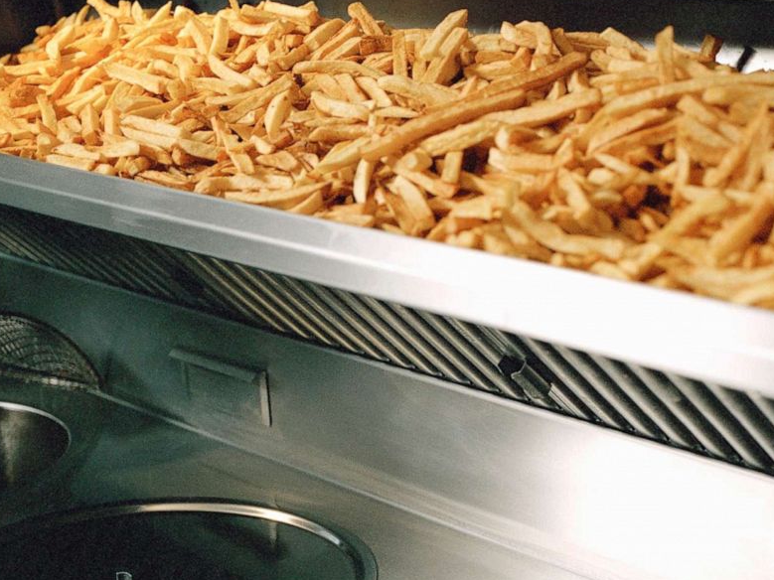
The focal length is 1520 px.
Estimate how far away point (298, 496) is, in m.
1.437
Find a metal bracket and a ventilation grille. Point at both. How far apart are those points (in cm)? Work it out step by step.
Metal bracket: at (224, 391), depth ≈ 152.2 cm
Ventilation grille: at (584, 391), depth ≈ 119.2 cm
Offset in the image plane ≈ 36.1 cm
Depth offset = 152.2 − 119.2 = 33.0 cm
Distance = √(offset in the image plane² + depth offset²) = √(36.1² + 33.0²) = 48.9 cm
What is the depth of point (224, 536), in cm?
139.0
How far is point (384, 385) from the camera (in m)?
1.376
